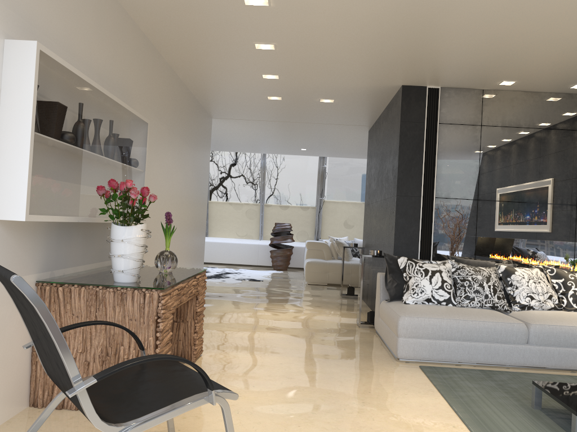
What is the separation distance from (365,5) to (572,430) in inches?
126

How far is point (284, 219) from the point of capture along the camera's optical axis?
1381cm

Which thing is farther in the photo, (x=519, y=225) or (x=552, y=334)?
(x=519, y=225)

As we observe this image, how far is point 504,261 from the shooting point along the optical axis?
5.83 metres

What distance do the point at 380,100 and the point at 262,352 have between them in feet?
12.4

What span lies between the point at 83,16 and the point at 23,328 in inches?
82.5

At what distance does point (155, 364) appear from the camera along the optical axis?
96.8 inches

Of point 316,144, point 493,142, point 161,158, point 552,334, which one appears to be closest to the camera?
point 552,334

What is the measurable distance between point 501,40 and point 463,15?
0.67 m

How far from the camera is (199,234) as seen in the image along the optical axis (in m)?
7.87

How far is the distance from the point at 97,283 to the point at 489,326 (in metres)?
3.32

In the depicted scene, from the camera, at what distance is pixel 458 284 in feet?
16.7

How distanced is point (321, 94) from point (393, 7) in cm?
269

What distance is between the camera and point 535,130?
19.2 feet

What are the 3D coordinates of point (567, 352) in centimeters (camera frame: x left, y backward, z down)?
(-246, -442, 121)

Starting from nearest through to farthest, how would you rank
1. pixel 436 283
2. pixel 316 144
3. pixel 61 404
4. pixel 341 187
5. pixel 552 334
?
pixel 61 404, pixel 552 334, pixel 436 283, pixel 316 144, pixel 341 187

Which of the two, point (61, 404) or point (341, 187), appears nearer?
point (61, 404)

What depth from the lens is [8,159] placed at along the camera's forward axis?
99.9 inches

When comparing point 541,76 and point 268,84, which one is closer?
point 541,76

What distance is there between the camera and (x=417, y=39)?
4.47m

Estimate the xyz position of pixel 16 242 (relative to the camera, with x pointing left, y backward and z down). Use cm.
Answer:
(150, -276, 15)

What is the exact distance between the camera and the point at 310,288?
9422 millimetres

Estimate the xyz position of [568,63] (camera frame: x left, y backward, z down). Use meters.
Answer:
(-2.73, -4.87, -1.49)
